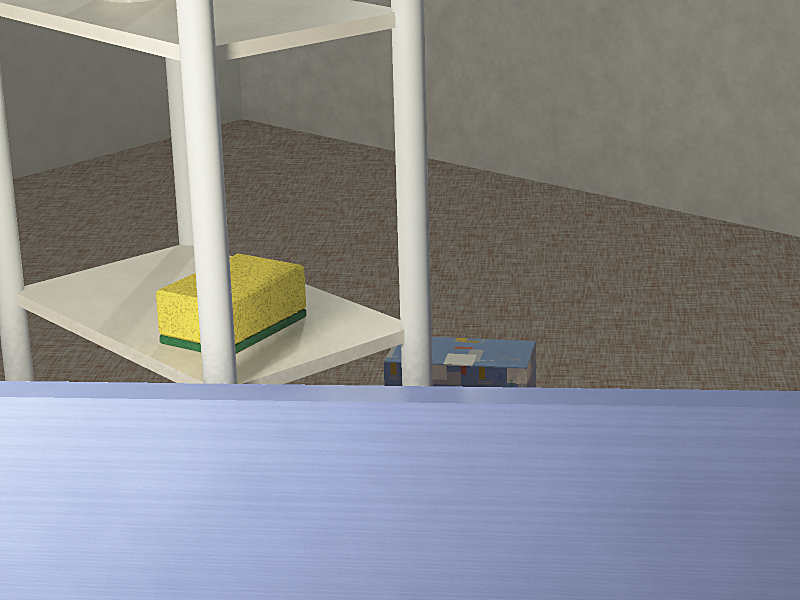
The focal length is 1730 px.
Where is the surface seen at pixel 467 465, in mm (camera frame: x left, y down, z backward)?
(-32, 78, -819)

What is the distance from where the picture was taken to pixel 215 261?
105.3cm

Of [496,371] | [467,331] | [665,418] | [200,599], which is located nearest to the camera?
[665,418]

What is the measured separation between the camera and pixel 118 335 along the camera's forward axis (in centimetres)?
119.0

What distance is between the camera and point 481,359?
1.530 m

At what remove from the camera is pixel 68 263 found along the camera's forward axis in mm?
4191

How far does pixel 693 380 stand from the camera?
3394 mm

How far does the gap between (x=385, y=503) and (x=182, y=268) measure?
532mm

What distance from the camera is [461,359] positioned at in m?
1.531

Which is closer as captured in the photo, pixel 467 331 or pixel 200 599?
pixel 200 599

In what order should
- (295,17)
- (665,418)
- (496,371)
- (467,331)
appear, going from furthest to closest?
(467,331) → (496,371) → (295,17) → (665,418)

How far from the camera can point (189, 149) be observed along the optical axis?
1.032 m

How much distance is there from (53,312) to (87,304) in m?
0.025

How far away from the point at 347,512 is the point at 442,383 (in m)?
0.698

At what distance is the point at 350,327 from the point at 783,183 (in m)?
3.191

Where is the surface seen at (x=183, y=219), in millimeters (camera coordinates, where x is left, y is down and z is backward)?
(171, -64, -1370)

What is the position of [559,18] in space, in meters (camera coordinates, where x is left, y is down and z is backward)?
(-0.419, -0.739, -4.551)

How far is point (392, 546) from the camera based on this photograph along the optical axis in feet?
2.748

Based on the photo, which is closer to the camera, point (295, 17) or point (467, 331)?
point (295, 17)

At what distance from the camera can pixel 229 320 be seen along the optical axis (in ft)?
3.511

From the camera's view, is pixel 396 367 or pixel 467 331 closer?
pixel 396 367

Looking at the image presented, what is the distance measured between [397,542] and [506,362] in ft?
2.277

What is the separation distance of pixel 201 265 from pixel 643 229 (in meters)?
3.347
